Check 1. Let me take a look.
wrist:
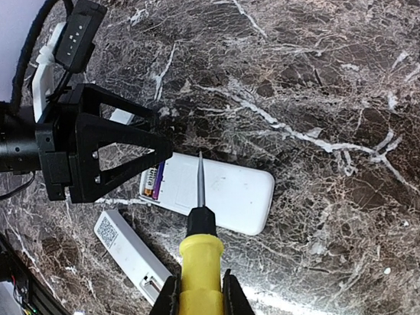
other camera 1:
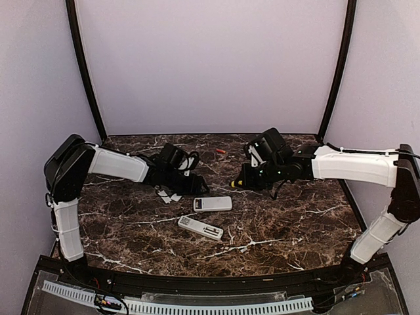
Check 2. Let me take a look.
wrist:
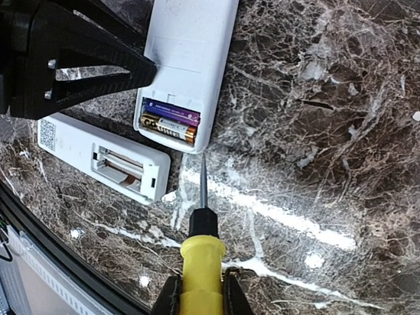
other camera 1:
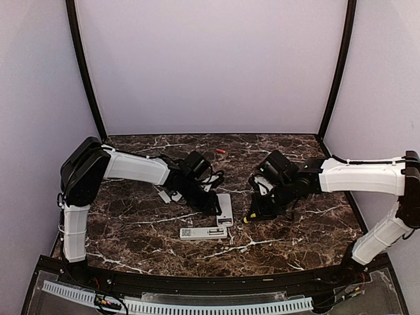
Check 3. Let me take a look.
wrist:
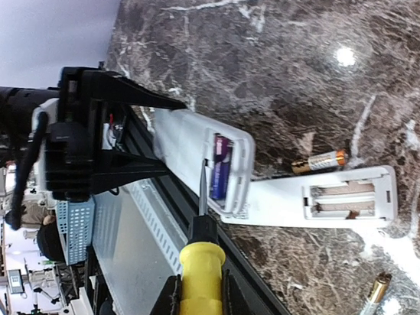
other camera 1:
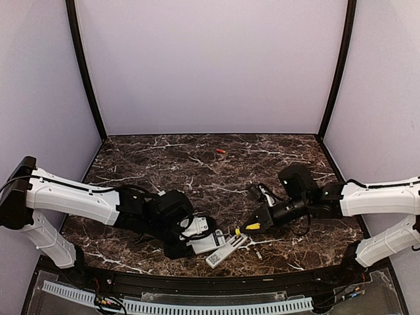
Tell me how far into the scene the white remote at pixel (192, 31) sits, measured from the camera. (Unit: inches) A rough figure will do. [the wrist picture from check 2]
5 inches.
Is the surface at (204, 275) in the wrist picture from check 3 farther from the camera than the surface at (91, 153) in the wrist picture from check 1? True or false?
False.
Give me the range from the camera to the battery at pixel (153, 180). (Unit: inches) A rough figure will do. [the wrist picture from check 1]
10 inches.
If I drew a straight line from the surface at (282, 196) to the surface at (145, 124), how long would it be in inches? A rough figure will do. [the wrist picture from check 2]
4 inches.
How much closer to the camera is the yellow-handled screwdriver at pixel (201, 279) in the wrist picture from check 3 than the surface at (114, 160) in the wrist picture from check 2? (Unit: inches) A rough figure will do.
4 inches.
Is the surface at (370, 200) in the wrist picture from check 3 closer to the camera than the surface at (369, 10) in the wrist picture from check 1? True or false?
True.
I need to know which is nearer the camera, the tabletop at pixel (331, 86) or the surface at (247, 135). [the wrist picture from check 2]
The tabletop at pixel (331, 86).
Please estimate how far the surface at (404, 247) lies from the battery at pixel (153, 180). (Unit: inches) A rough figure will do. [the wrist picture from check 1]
9 inches.
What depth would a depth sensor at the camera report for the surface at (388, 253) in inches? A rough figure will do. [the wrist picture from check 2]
5 inches.
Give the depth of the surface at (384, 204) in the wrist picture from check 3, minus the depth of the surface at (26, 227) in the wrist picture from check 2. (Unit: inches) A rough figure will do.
-8 inches.
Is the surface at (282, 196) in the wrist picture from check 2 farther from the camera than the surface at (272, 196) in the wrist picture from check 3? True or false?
False.
